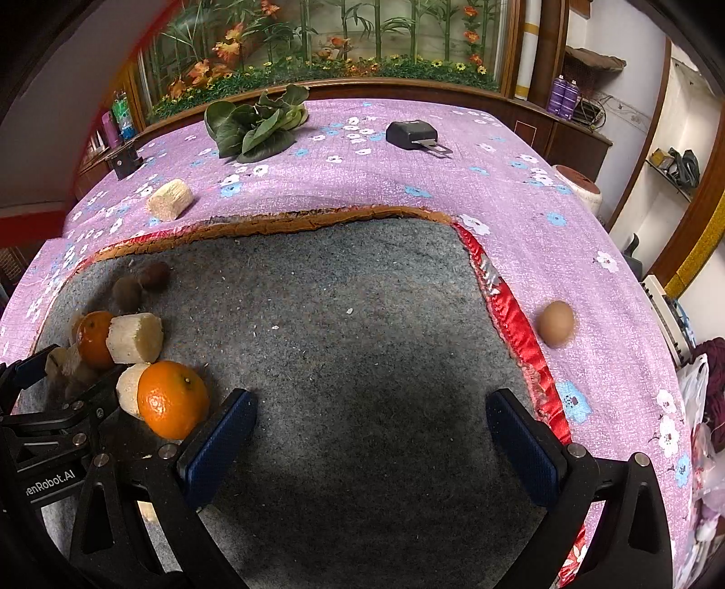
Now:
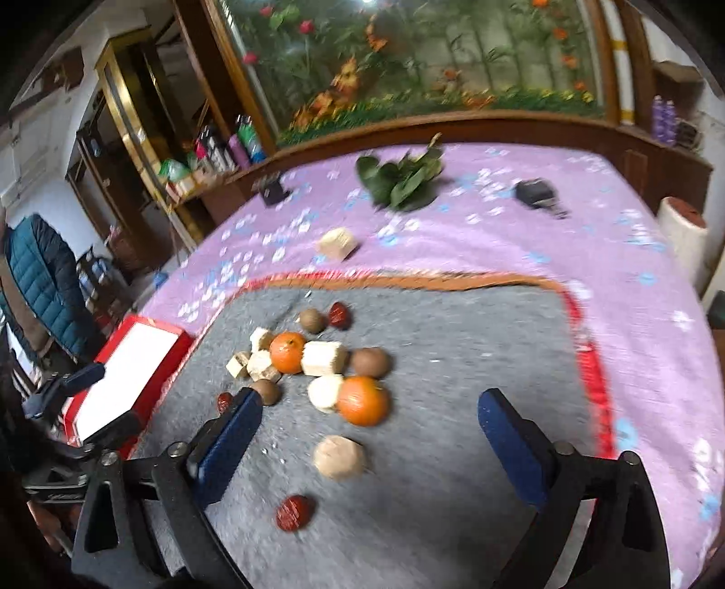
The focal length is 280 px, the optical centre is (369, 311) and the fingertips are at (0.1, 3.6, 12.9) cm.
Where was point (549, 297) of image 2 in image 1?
[435, 230]
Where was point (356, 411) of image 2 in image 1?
[160, 415]
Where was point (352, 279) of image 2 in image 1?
[179, 235]
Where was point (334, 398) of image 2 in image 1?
[135, 398]
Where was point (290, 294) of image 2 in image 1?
[115, 266]
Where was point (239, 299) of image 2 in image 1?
[69, 283]
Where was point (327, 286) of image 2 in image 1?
[152, 249]
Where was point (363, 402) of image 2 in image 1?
[167, 402]
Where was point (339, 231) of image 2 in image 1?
[171, 184]
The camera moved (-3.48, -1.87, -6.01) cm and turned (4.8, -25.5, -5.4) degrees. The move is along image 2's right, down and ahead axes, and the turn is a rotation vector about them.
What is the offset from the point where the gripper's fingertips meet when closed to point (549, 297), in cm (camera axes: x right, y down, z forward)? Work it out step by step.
Match in image 1: (435, 230)
Lens distortion: too large to triangulate
Depth ≈ 19.2 cm
Right of the camera ≈ 14.6 cm
Down from the camera ≈ -1.1 cm
Offset = (right, down, depth) − fingertips = (14.6, -1.1, 19.2) − (0.1, 3.6, 12.9) = (14.5, -4.7, 6.3) cm
If I closed now, would that point be between the fingertips? no
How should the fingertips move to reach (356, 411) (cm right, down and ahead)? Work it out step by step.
Match in image 1: (160, 415)
Lens distortion: too large to triangulate
Depth ≈ 16.6 cm
Right of the camera ≈ -0.8 cm
Down from the camera ≈ 6.2 cm
Offset = (right, down, depth) − fingertips = (-0.8, 6.2, 16.6) − (0.1, 3.6, 12.9) = (-0.9, 2.6, 3.7) cm
If I closed now, would that point be between the fingertips? no
